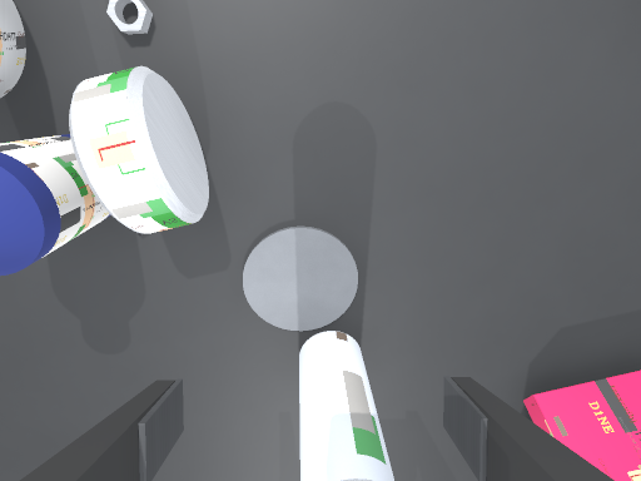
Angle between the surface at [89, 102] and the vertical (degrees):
47
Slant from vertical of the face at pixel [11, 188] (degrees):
33
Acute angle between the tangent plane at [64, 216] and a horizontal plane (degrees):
90
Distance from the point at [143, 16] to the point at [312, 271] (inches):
7.5
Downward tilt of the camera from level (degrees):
69
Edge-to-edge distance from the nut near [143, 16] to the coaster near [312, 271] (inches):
5.8
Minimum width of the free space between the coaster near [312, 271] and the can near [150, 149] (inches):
2.0
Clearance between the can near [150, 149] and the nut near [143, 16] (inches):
1.2
